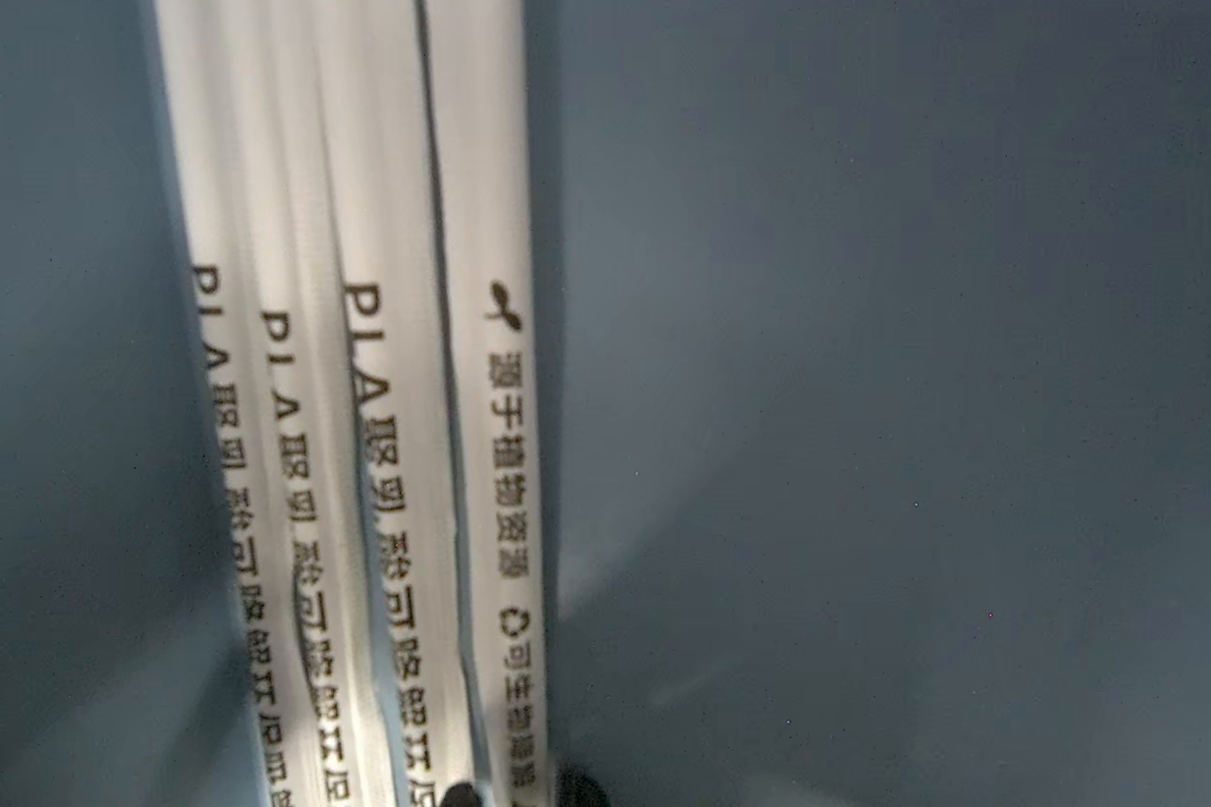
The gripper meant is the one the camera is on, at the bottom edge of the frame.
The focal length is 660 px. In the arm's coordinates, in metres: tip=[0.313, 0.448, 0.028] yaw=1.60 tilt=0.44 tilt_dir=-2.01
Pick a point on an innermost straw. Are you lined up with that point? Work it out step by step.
Innermost straw: pixel (510, 537)
Spot straight below the gripper: (518, 806)
Error right in the picture ≈ -0.001 m
Error up in the picture ≈ 0.040 m
Picture right, in the arm's axes = (cos(yaw), sin(yaw)) = (cos(1.60), sin(1.60)) = (-0.029, 1.000)
Picture up, in the arm's axes = (-sin(yaw), cos(yaw)) = (-1.000, -0.029)
Move = error right × picture right + error up × picture up = -0.001 × (-0.029, 1.000) + 0.040 × (-1.000, -0.029) = (-0.040, -0.002) m
Target = tip + move = (0.313, 0.448) + (-0.040, -0.002) = (0.273, 0.446) m
Length of the move = √((-0.040)² + (-0.002)²) = 0.040 m
Lined up (within 0.02 m)? 0.040 ≥ 0.02, so no
